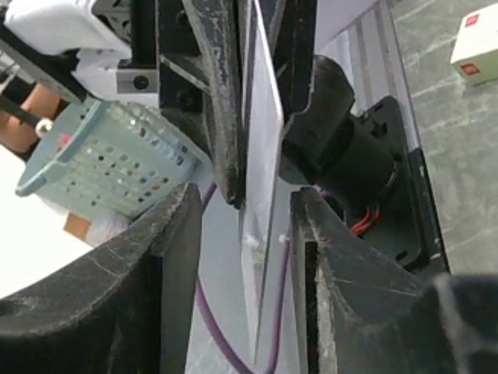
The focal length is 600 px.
How far away does the pale credit card @ (263, 160) sit from the point where this was shot?
1. 13.4 cm 2. 8.4 cm
Answer:
1
Sideways move to line up with the pale credit card @ (263, 160), please.
Answer:
Right 0.2 cm
